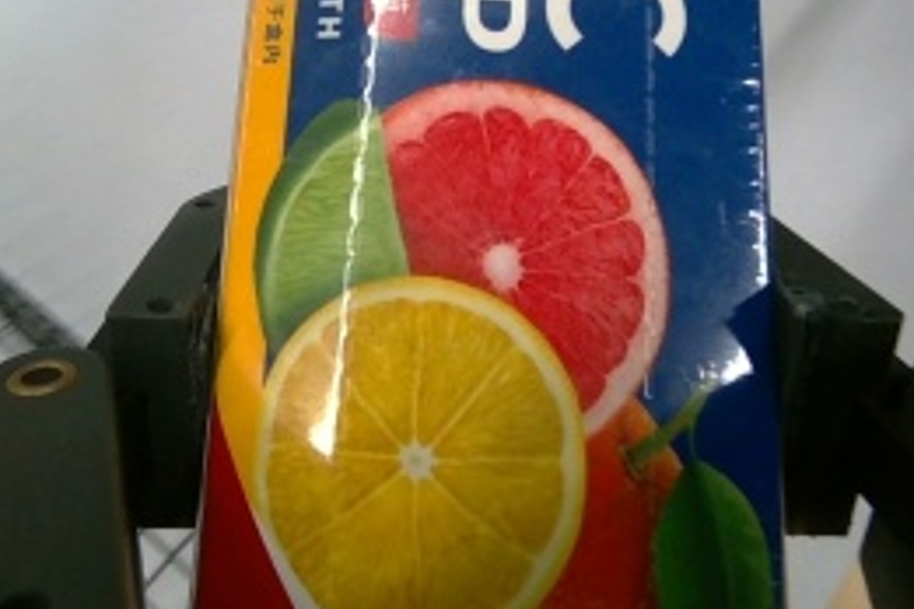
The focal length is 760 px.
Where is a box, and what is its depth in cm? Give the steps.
Pixel: (492, 474)
Edges: (230, 227), (766, 224)
Apparent size = √((766 − 230)² + (227 − 224)²) = 536 px
Real size ≈ 5.4 cm
Distance = focal length × real size / apparent size = 760 × 5.4 / 536 = 7.7 cm
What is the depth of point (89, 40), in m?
0.285
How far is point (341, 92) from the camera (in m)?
0.079
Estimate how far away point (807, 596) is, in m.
0.230
